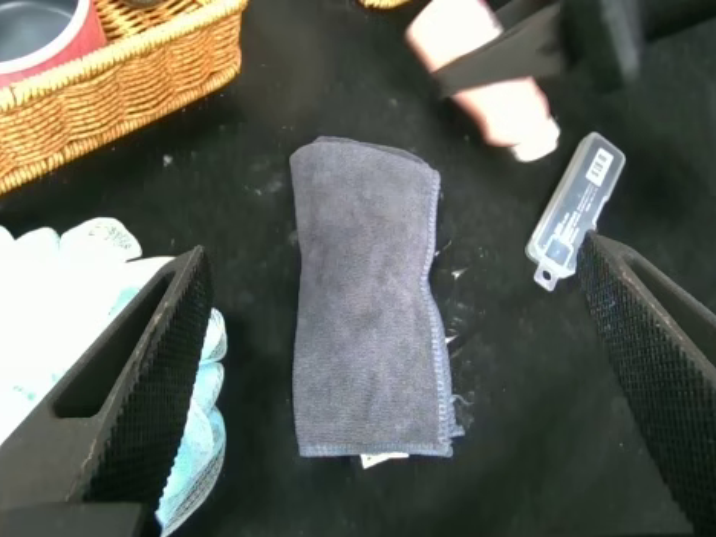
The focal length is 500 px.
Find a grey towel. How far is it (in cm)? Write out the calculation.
Location: (372, 384)
Edges: (373, 145), (377, 452)
Size in the image = sqrt((377 - 373)^2 + (452 - 145)^2) = 307 px
True size ≈ 17.3 cm
Depth = focal length * true size / size in the image = 500 * 17.3 / 307 = 28.2 cm
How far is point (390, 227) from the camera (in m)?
0.289
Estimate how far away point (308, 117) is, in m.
0.332
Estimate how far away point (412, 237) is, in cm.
29.3
